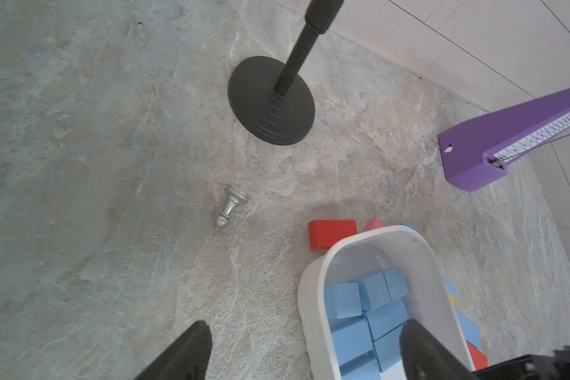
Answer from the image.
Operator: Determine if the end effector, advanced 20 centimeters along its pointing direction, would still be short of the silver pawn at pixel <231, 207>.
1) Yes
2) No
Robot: 2)
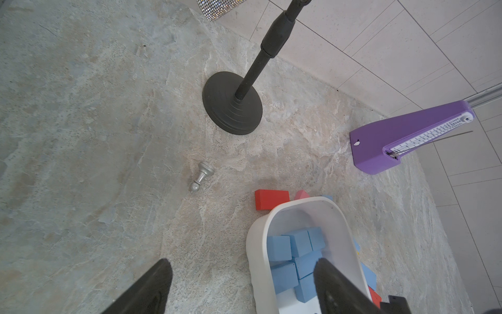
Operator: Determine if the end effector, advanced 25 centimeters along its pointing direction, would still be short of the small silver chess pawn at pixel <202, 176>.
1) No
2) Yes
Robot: 1)
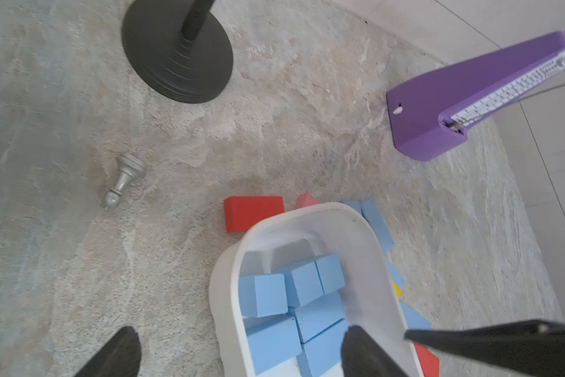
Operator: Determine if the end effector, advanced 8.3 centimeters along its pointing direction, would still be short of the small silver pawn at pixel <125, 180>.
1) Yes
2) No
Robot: 1)
